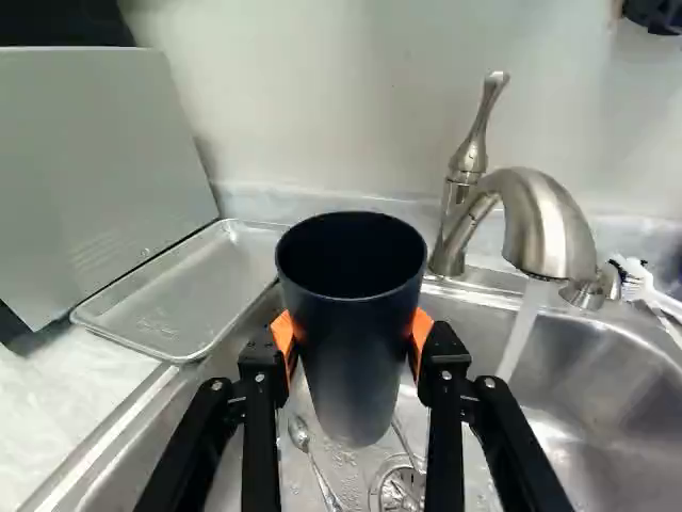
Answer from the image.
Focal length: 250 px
Of the two, the drain at (403, 488) and the dark cup at (356, 367), the one nearest the camera is the dark cup.
The point at (331, 21) sits 36.3cm from the camera.
The faucet at (547, 228) lies at a distance from the spoon at (303, 434) of about 44.2cm.
Measured point to point, the empty metal tray at (182, 298) and the drain at (403, 488) are 43.7cm apart.
Along the optical axis, the point at (595, 172) is offset behind the faucet at (547, 228) by 21.3cm.
The distance between the camera and the empty metal tray at (182, 298) comes out to 38.6cm.
Relative to the camera, the point at (437, 331) sits at a depth of 14.4cm.
The estimated depth of the spoon at (303, 434) from the camera is 41.4cm.
